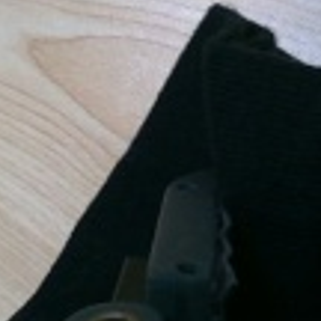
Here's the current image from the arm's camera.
> What distance is the point at 295,298 from the camera at in m? Digits only.
0.089
> How far is the black strap at pixel 283,182 from me, looking through this camera in m? Digits only.
0.093
> How long would a straight line from the black strap at pixel 283,182 to the point at 34,153 be in m? Digits only.
0.089
> Estimate the distance that separates the point at 227,81 and the point at 167,49. Answer in m. Digits only.
0.058
> depth of the point at 78,212
Answer in m. Digits only.
0.156
